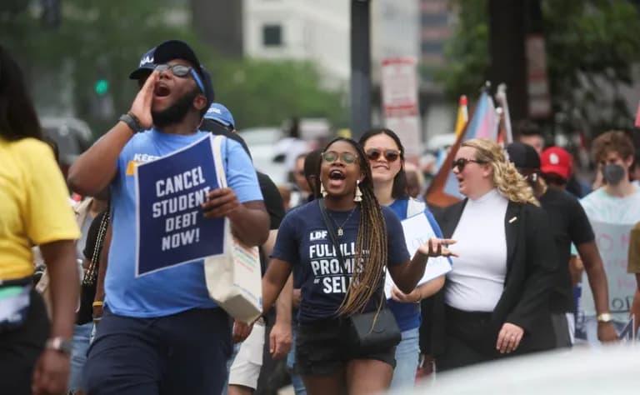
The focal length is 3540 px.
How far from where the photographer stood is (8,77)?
10.9 metres

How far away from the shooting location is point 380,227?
15.5 metres

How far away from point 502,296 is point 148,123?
571 cm

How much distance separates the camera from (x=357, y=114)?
86.2ft

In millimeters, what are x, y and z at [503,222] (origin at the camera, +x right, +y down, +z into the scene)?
(942, 126, 18141)

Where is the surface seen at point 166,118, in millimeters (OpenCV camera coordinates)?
(-549, -281, 12633)

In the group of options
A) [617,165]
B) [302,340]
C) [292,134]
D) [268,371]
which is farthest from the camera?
[292,134]

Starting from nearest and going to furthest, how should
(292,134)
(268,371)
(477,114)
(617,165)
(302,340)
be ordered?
1. (302,340)
2. (268,371)
3. (617,165)
4. (477,114)
5. (292,134)

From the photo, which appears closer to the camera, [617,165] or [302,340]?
[302,340]

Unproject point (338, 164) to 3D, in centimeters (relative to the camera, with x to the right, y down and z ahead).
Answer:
(8, -15, 1579)

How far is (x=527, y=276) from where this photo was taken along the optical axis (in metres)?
18.2

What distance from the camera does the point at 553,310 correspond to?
19547mm

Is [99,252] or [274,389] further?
[274,389]

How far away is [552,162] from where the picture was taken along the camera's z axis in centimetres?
2397

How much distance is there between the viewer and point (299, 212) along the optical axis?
15.7 m

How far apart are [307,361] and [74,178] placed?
3.31 metres

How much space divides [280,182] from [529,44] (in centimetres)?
1304

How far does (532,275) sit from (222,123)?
2.80m

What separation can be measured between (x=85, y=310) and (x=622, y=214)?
6.47 metres

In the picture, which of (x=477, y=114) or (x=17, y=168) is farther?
(x=477, y=114)

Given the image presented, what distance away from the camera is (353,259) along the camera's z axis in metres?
15.3

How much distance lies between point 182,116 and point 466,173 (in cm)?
599

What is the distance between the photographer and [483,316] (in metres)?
18.0
